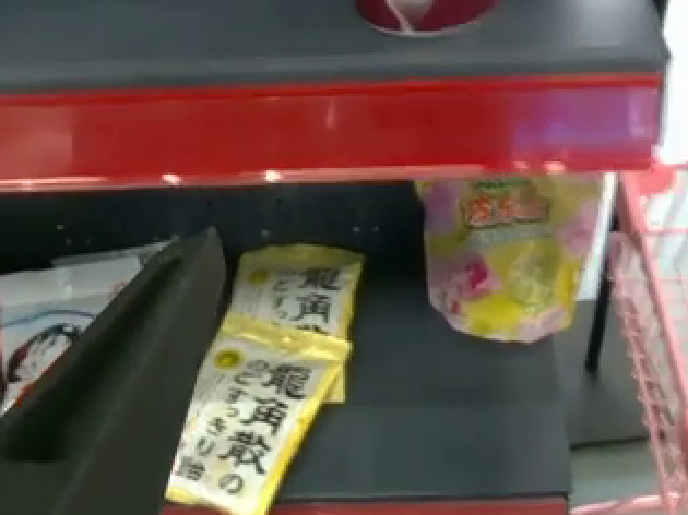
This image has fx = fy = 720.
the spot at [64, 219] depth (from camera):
32.3 in
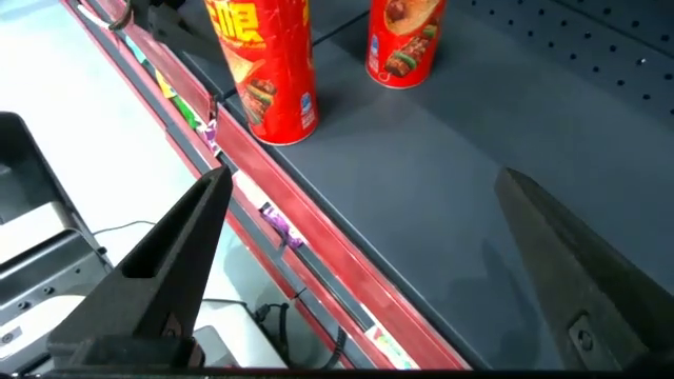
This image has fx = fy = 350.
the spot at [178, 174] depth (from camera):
54.5 in
